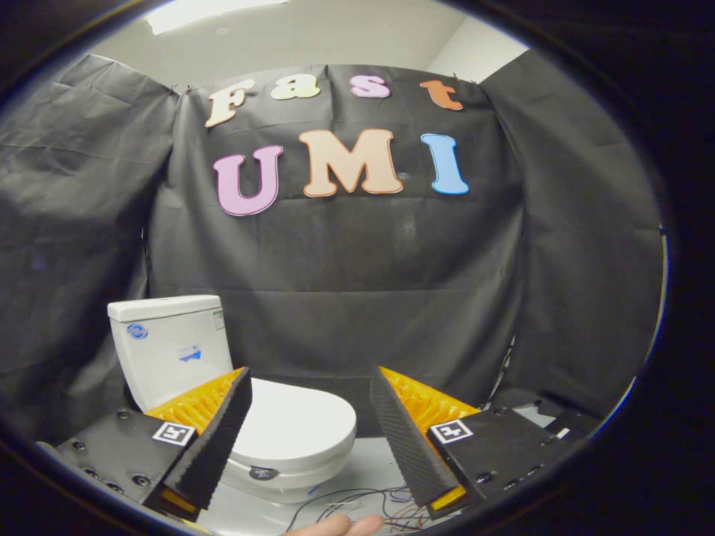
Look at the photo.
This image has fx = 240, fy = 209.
Estimate how far the tank near column 170, row 346 lies from point column 393, row 154 in the physical scene. Use centimetres. Answer: 99.0
How far do you reckon point column 299, row 165 is from point column 353, row 171, in centimetres? Answer: 19.4
Depth estimate for the tank near column 170, row 346, please. Use centimetres. Answer: 44.8
what's the real distance point column 339, row 357 to point column 257, row 157
Use centimetres. Answer: 91.9
